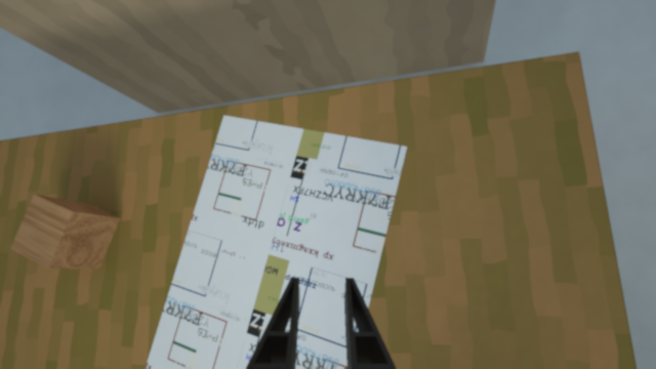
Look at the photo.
<question>what depth is the cube located at (65, 234) at
Give it in metres.</question>
<answer>Approx. 0.387 m.</answer>
<question>what depth is the spot at pixel (369, 157) at
Give it in metres.</question>
<answer>Approx. 0.373 m.</answer>
<question>what depth is the spot at pixel (401, 141) at
Give it in metres.</question>
<answer>Approx. 0.368 m.</answer>
<question>what depth is the spot at pixel (592, 142) at
Give it in metres.</question>
<answer>Approx. 0.320 m.</answer>
